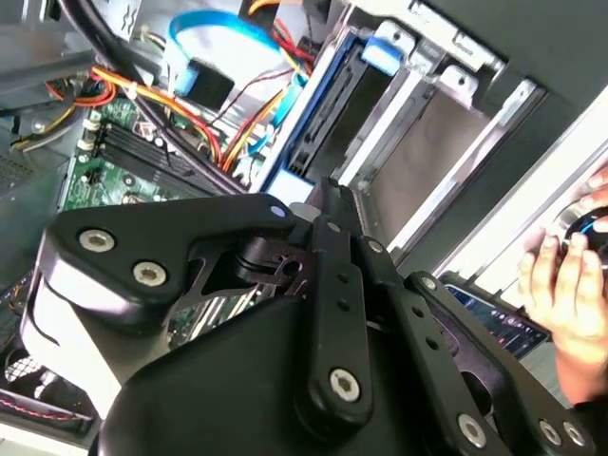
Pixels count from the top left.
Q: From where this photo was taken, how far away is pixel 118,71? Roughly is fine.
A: Approx. 228 mm.
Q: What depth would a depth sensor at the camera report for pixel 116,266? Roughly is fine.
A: Approx. 69 mm.
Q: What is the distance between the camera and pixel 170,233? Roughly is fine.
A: Approx. 84 mm.
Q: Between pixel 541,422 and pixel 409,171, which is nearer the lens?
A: Pixel 541,422.
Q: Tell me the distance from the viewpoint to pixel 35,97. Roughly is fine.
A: Approx. 324 mm.
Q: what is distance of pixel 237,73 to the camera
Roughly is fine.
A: Approx. 319 mm.
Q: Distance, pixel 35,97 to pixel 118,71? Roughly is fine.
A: Approx. 154 mm.
